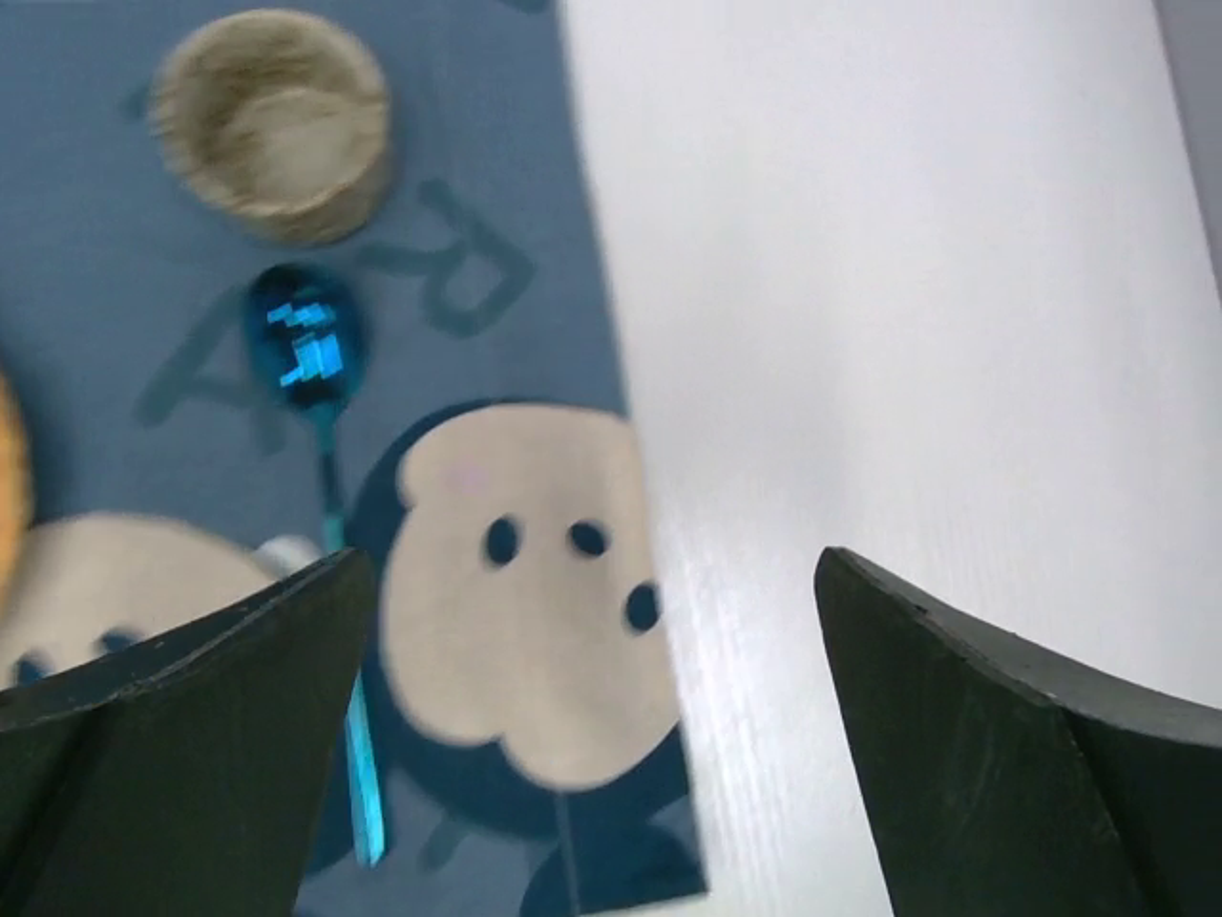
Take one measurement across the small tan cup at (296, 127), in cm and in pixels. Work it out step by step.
True size ≈ 7.5 cm
Edges: (150, 111), (389, 138)
Apparent size = √((389 − 150)² + (138 − 111)²) = 241 px
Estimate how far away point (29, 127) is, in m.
0.271
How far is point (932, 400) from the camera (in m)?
0.301
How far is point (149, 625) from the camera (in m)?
0.257
